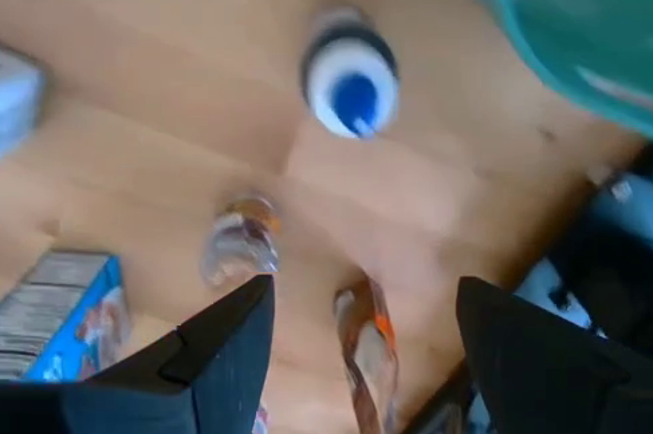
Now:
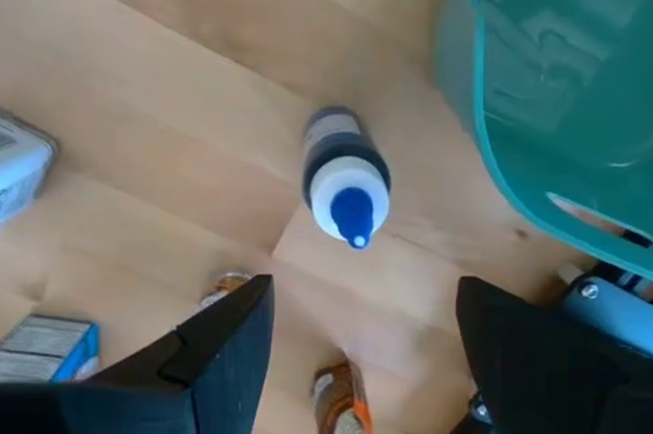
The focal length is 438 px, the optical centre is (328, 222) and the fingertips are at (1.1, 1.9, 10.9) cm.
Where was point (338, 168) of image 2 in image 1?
[339, 52]
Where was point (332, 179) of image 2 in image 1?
[333, 65]
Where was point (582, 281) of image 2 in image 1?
[613, 181]
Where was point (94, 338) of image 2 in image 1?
[114, 269]
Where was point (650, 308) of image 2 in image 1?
out of view
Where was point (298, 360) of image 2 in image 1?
[317, 282]
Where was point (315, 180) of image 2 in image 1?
[314, 70]
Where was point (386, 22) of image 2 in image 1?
out of view
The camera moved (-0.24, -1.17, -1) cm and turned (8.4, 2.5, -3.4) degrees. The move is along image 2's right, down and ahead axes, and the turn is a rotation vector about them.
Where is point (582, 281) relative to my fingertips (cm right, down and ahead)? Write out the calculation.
Match in image 1: (613, 181)
Lens distortion: small, but the point shifts too little to triangulate reliably
Depth ≈ 25.0 cm
Right of the camera = (x - centre x) · depth / focal length = (582 - 328) · 25.0 / 438 = 14.5 cm
Down from the camera = (y - centre y) · depth / focal length = (281 - 222) · 25.0 / 438 = 3.4 cm
From the fingertips = (right, down, depth) - fingertips = (14.5, 3.4, 25.0) - (1.1, 1.9, 10.9) = (13.4, 1.5, 14.1) cm
Between the fingers? no
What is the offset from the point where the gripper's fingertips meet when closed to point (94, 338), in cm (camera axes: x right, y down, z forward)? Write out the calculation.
Match in image 1: (114, 269)
Lens distortion: small, but the point shifts too little to triangulate reliably
Depth ≈ 26.8 cm
Right of the camera = (x - centre x) · depth / focal length = (94 - 328) · 26.8 / 438 = -14.3 cm
Down from the camera = (y - centre y) · depth / focal length = (338 - 222) · 26.8 / 438 = 7.1 cm
From the fingertips = (right, down, depth) - fingertips = (-14.3, 7.1, 26.8) - (1.1, 1.9, 10.9) = (-15.4, 5.2, 15.9) cm
Between the fingers? no
